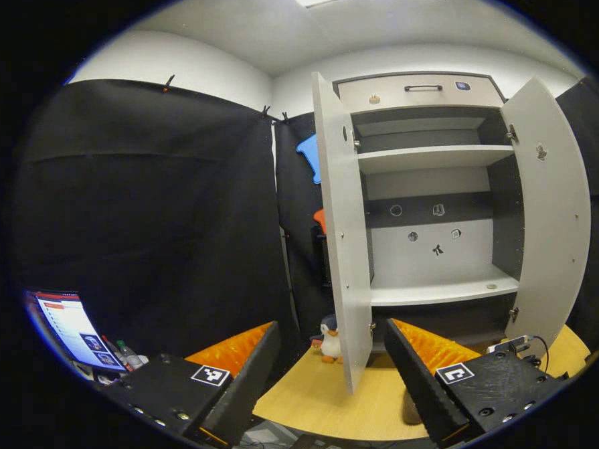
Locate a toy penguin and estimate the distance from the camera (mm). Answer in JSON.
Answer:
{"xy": [328, 336], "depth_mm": 668}

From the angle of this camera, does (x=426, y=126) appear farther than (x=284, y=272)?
No

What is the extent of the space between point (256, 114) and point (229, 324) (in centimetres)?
121.9

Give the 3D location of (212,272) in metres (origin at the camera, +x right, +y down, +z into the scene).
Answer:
(-0.374, 0.225, 0.835)

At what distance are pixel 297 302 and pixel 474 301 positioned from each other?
0.945 metres

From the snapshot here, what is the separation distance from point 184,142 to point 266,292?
2.918 feet

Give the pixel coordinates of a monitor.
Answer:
(71, 326)

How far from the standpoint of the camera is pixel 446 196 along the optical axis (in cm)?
65.3

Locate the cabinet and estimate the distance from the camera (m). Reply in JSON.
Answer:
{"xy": [434, 187], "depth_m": 0.671}

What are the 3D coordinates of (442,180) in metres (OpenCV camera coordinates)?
(0.524, -0.194, 0.655)

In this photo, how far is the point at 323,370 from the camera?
598mm

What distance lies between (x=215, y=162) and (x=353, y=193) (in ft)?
2.303

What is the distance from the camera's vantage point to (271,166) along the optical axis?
113.2cm

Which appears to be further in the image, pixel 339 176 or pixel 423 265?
pixel 423 265

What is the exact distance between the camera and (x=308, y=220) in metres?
1.123

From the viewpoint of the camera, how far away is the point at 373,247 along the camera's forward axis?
78.5 cm

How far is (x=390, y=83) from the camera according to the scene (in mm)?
451

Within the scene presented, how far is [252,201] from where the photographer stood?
40.51 inches

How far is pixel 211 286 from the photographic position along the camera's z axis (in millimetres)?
822
